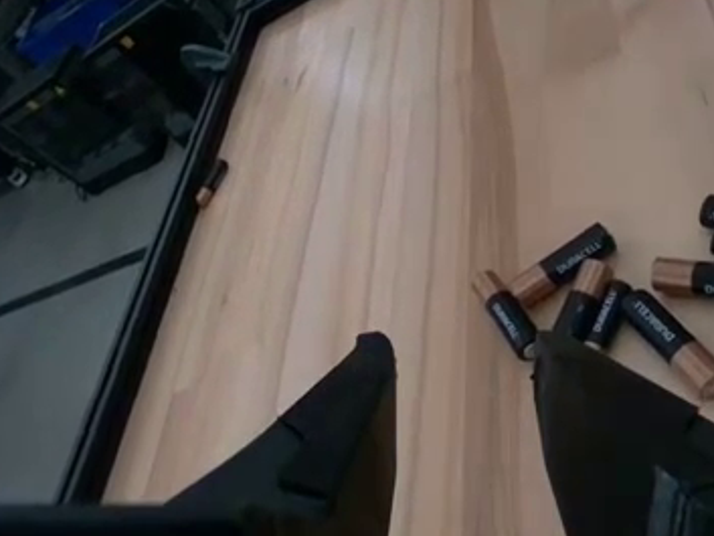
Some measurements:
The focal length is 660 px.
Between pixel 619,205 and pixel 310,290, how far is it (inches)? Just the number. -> 7.3
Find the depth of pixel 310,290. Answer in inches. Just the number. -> 15.7
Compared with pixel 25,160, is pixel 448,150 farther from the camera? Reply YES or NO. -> NO
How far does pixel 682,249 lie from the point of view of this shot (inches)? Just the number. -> 10.4
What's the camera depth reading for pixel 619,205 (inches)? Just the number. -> 11.6
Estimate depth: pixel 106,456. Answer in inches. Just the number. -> 16.5
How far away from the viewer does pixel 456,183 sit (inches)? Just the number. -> 14.6
